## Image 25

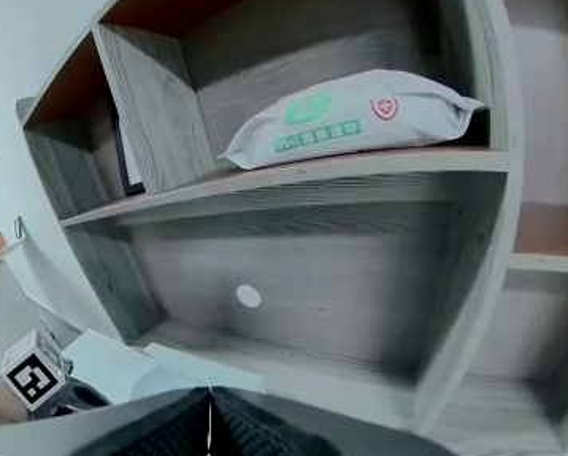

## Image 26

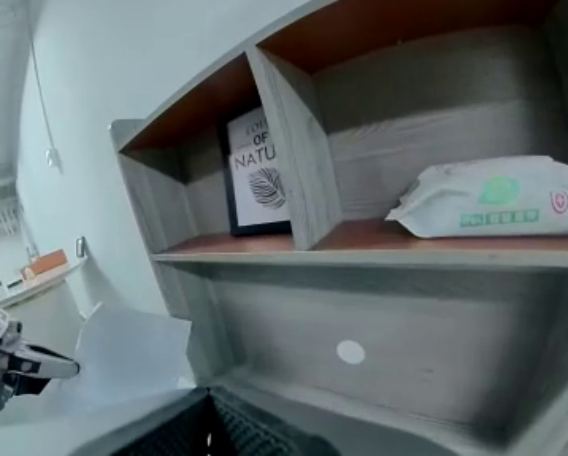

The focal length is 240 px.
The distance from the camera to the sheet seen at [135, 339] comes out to 30 cm.
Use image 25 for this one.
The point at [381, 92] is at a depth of 17 cm.
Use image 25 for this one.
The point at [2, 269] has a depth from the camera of 50 cm.
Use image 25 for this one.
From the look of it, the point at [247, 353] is 44 cm from the camera.
